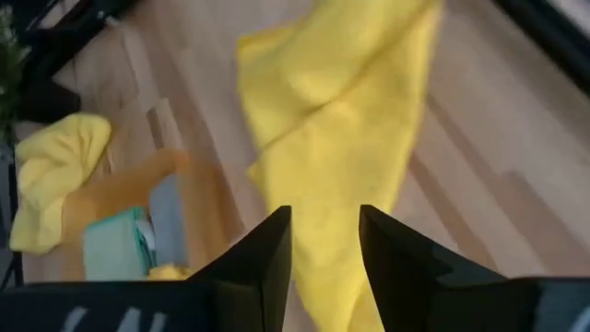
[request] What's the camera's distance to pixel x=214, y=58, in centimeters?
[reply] 40.2 cm
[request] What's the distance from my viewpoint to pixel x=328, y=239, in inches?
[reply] 10.8 in
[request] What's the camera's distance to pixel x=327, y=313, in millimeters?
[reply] 257 mm
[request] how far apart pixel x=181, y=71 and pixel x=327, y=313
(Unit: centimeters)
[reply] 36.5 cm
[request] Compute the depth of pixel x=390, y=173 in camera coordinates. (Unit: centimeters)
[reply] 27.4 cm
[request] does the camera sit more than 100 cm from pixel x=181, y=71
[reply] nope
